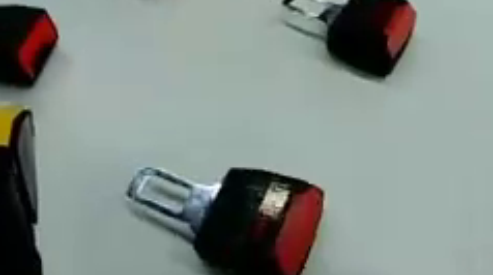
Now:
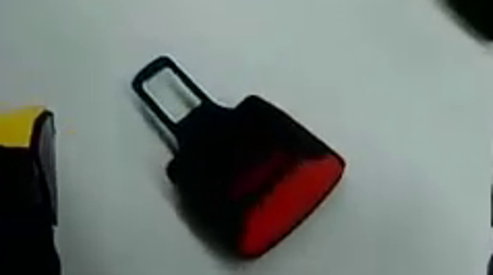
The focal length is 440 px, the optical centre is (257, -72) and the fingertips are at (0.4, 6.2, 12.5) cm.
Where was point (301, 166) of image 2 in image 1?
[297, 199]
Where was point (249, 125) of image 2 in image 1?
[244, 190]
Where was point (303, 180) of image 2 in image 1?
[303, 209]
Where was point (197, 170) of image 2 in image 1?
[216, 237]
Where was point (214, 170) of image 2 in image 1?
[232, 229]
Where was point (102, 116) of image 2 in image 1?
[113, 230]
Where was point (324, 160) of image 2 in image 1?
[309, 191]
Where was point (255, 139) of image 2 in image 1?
[254, 198]
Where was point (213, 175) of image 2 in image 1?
[233, 233]
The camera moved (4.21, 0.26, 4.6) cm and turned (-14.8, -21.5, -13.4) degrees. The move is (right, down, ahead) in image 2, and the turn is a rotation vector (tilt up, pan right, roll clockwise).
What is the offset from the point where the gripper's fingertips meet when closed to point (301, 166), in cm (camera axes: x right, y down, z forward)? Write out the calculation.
In image 1: (297, 199)
Lens distortion: too large to triangulate
Estimated depth ≈ 13.3 cm
Right of the camera ≈ 1.5 cm
Down from the camera ≈ 8.1 cm
Offset = (right, down, depth) − fingertips = (1.5, 8.1, 13.3) − (0.4, 6.2, 12.5) = (1.1, 1.9, 0.8) cm
Would closing now pinch that exact spot? no
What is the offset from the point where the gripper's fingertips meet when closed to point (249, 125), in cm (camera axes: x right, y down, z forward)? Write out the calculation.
In image 1: (244, 190)
Lens distortion: too large to triangulate
Estimated depth ≈ 14.7 cm
Right of the camera ≈ -0.3 cm
Down from the camera ≈ 7.1 cm
Offset = (right, down, depth) − fingertips = (-0.3, 7.1, 14.7) − (0.4, 6.2, 12.5) = (-0.7, 0.9, 2.2) cm
Would closing now pinch that exact spot? no
